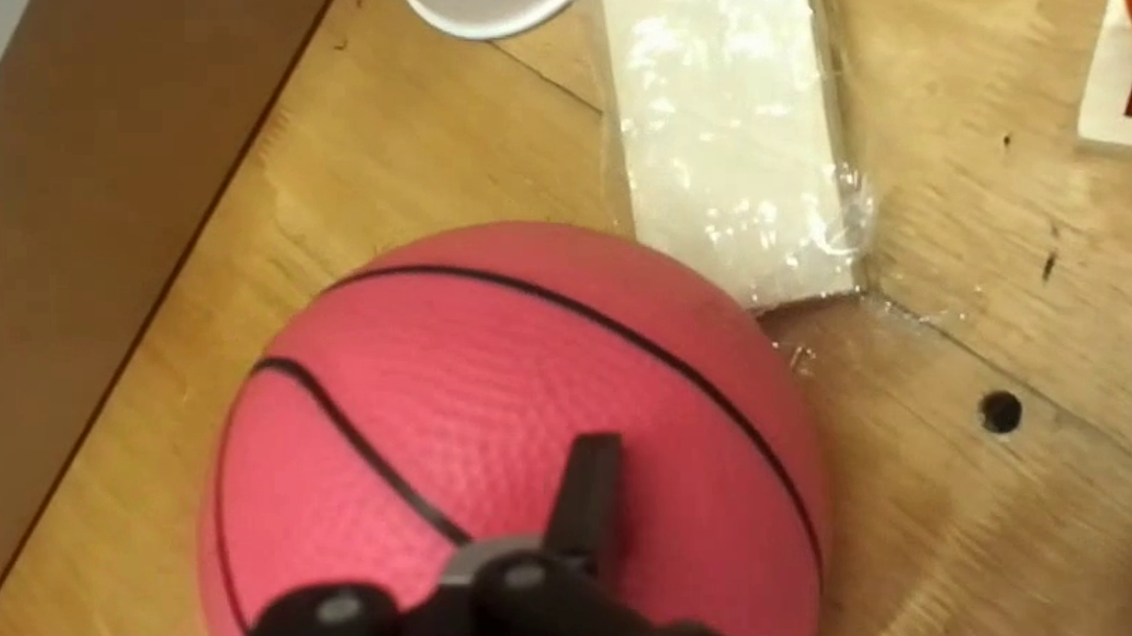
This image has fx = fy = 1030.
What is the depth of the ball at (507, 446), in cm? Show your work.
Real size ≈ 10.3 cm
Opposite edges: (221, 440), (820, 453)
Apparent size = √((820 - 221)² + (453 - 440)²) = 599 px
Depth = focal length × real size / apparent size = 1030 × 10.3 / 599 = 17.7 cm
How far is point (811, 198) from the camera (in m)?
0.23
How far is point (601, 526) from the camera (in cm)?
12.9
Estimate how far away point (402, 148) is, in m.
0.31
